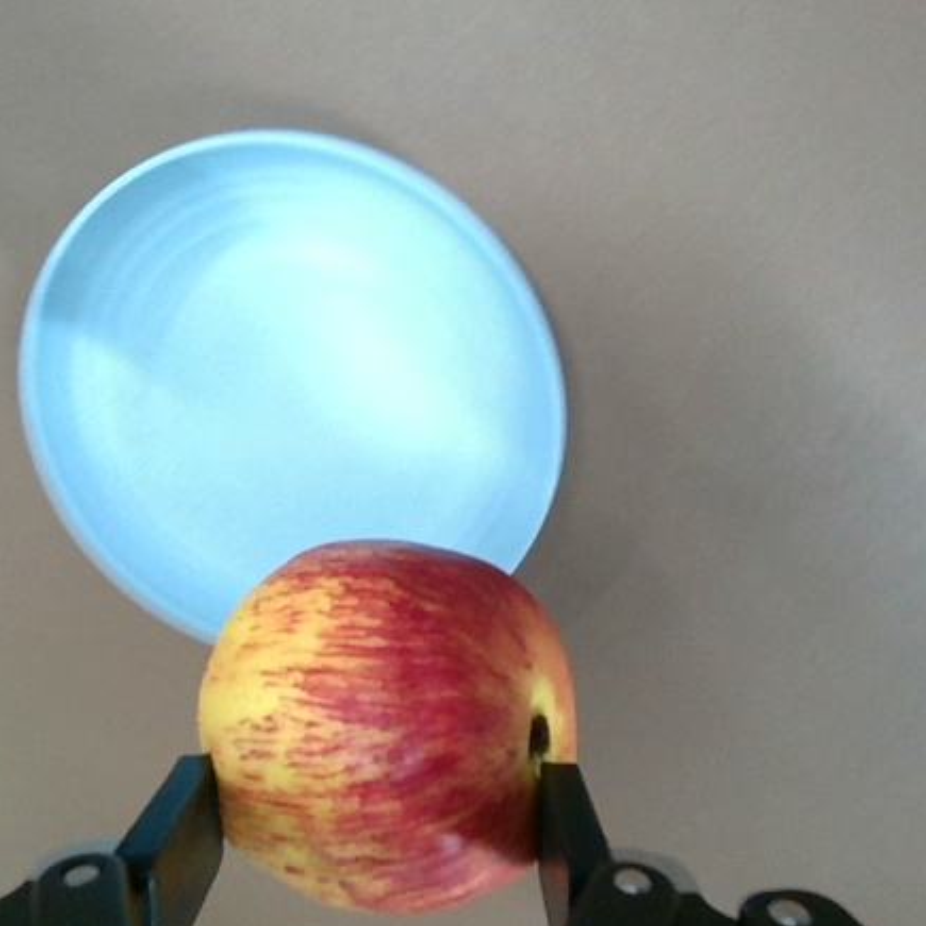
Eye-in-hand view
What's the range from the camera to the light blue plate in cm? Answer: 30.7 centimeters
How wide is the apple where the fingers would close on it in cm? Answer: 7.2 centimeters
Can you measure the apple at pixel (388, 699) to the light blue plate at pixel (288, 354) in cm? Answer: 20.1 centimeters
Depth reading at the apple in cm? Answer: 13.3 centimeters
